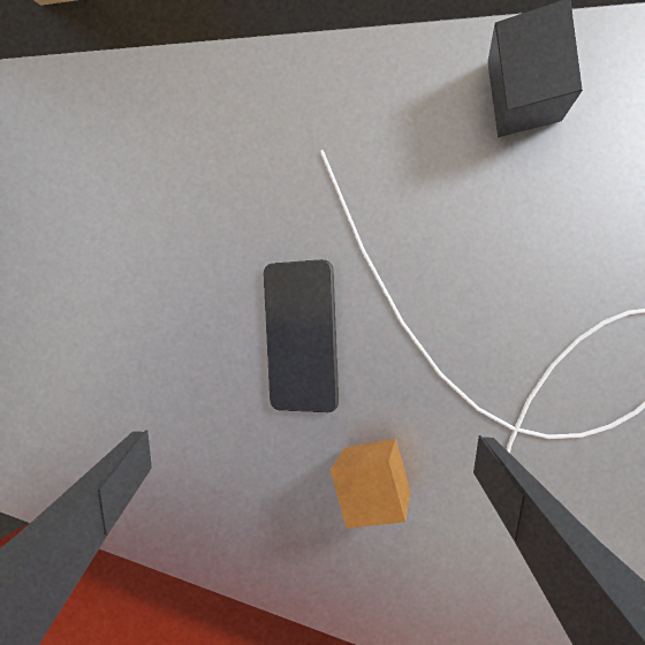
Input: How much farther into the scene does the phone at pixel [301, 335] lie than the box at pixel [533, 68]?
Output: approx. 116mm
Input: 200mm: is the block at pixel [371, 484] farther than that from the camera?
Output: yes
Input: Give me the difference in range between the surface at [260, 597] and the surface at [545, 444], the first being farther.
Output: approx. 98mm
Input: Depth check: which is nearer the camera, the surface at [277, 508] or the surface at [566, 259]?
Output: the surface at [566, 259]
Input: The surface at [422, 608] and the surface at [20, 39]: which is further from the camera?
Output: the surface at [20, 39]
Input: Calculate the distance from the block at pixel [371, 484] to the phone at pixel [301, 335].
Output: approx. 157mm
